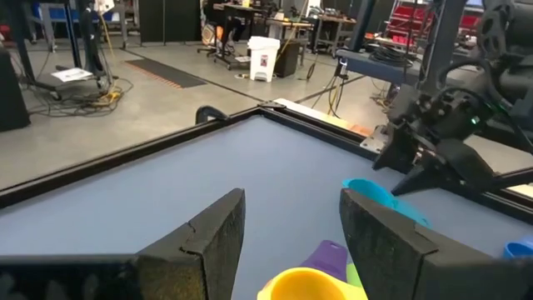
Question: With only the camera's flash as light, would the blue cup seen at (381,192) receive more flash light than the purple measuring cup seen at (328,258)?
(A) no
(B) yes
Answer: (A)

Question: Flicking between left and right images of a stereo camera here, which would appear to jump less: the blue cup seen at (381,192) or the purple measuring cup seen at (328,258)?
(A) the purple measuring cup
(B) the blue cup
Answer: (B)

